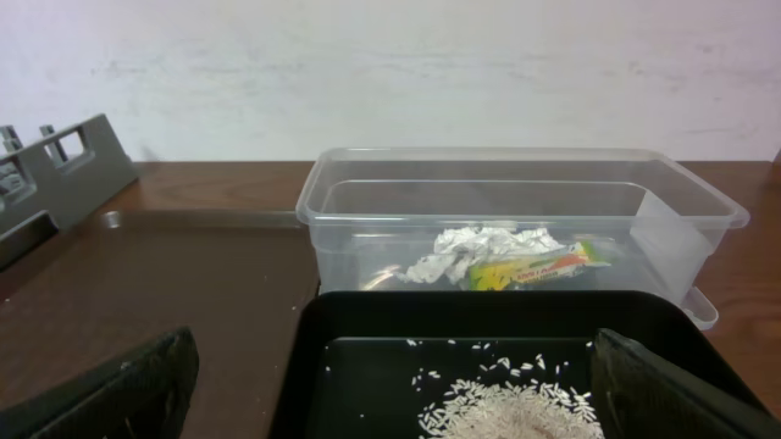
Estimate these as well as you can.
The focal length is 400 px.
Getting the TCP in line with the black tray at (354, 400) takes 2.2 centimeters to the left and 15.0 centimeters down.
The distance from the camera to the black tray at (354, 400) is 26.4 centimeters.
